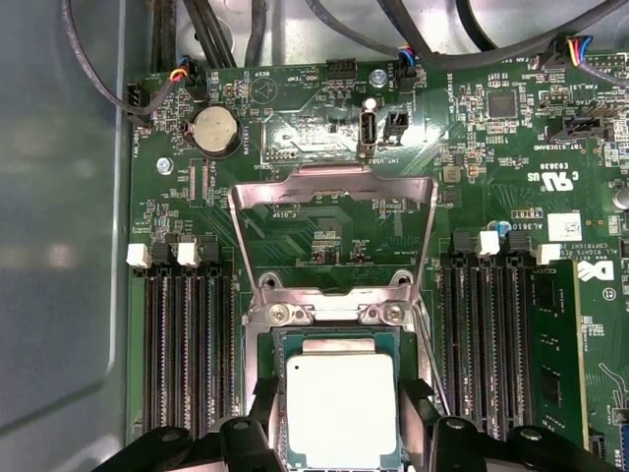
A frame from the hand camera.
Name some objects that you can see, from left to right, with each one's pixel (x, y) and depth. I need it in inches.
black cable: [67, 16], 5.3 in
black cable: [156, 33], 7.5 in
black cable: [168, 16], 7.6 in
black cable: [202, 35], 7.3 in
silver coin cell battery: [214, 130], 6.5 in
black cable: [216, 29], 7.3 in
black cable: [254, 49], 7.4 in
black cable: [368, 41], 7.0 in
metal CPU socket bracket: [398, 304], 6.1 in
black cable: [456, 65], 6.2 in
black cable: [467, 18], 6.7 in
green motherboard: [515, 146], 6.4 in
black cable: [595, 72], 5.8 in

